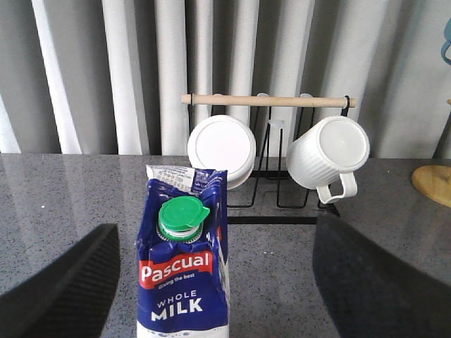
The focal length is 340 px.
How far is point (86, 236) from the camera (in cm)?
9.4
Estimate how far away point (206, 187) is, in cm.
25.9
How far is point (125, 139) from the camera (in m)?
0.65
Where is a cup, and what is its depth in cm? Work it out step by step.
Pixel: (326, 155)
Opposite edges: (303, 185), (366, 134)
Size in pixels = sqrt((366 - 303)^2 + (185 - 134)^2) = 81 px
True size: about 11.1 cm
Depth = focal length * true size / size in pixels = 340 * 11.1 / 81 = 46.6 cm
